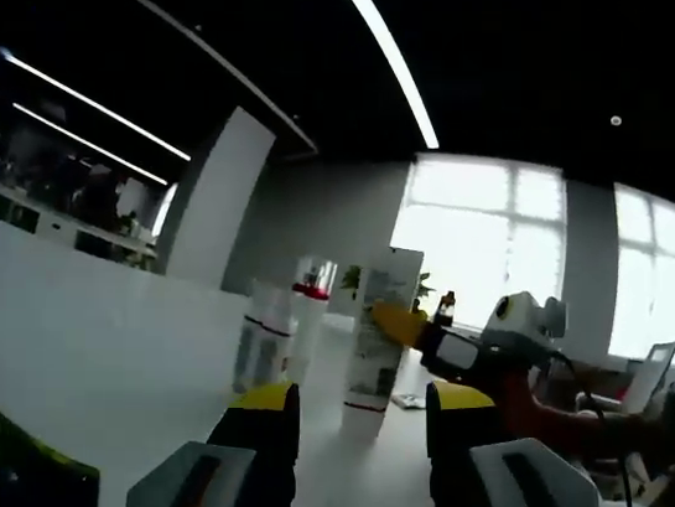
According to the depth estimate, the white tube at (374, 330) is 0.23 m from the camera.
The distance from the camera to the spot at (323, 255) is 2.95 m.
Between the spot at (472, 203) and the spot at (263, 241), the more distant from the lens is the spot at (263, 241).
